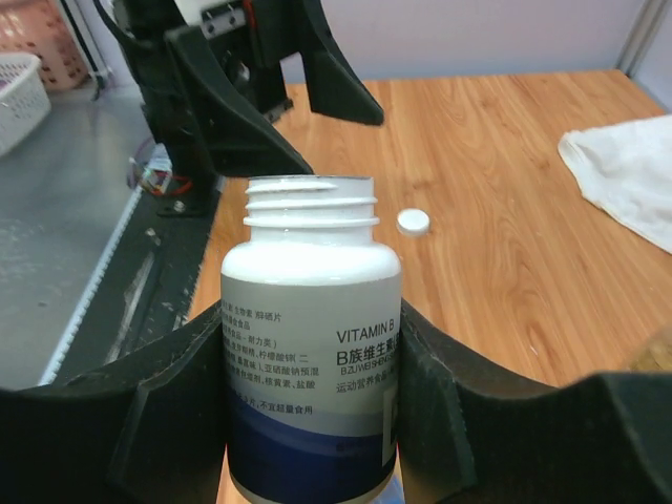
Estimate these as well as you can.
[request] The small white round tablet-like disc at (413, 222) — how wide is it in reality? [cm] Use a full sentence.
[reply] For the small white round tablet-like disc at (413, 222), the width is 4.0 centimetres.
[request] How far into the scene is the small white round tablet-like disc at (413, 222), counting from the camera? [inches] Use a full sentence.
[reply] The estimated depth of the small white round tablet-like disc at (413, 222) from the camera is 20.0 inches.
